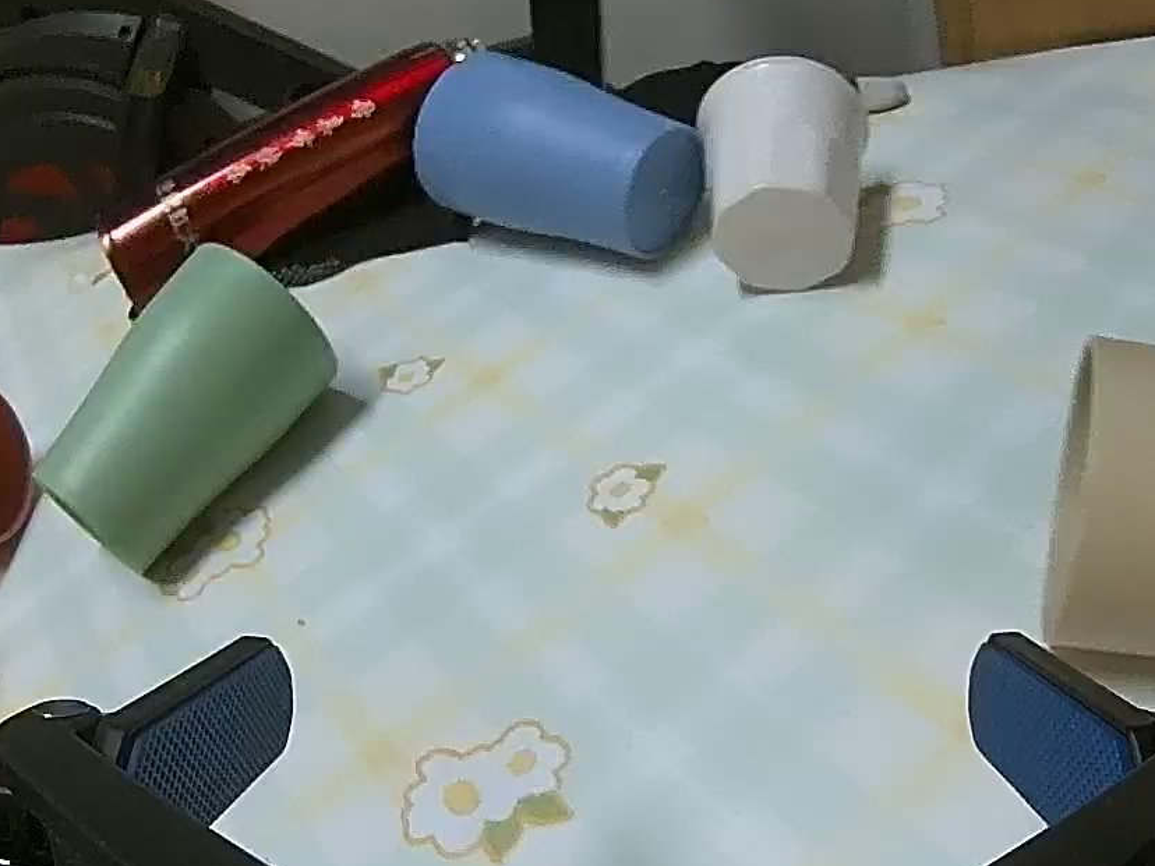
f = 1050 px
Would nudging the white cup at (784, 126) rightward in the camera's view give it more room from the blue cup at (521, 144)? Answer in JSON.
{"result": "yes"}

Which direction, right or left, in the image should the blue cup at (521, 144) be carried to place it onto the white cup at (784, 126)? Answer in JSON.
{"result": "right"}

